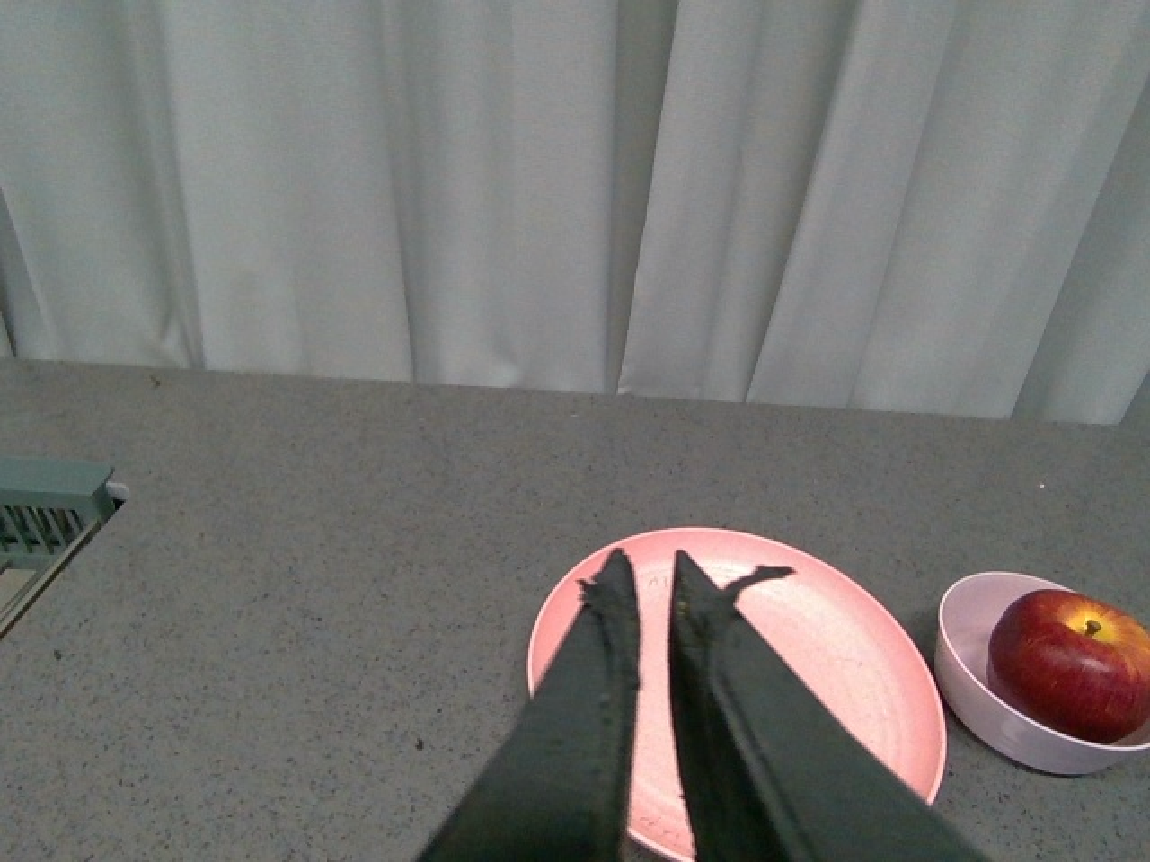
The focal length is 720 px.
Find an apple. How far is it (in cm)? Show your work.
Location: (1068, 663)
Endpoints: (1052, 729), (1095, 599)
Size in the image = √((1095 − 1052)² + (729 − 599)²) = 137 px
Actual size ≈ 7.8 cm
Distance from the camera = focal length × actual size ÷ size in the image = 720 × 7.8 ÷ 137 = 41.0 cm
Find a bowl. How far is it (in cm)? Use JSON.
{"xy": [973, 606], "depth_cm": 45.8}
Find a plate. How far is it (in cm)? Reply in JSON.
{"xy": [823, 624], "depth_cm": 45.7}
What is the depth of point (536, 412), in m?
0.678
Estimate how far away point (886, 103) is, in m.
0.549
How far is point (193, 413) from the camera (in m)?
0.645
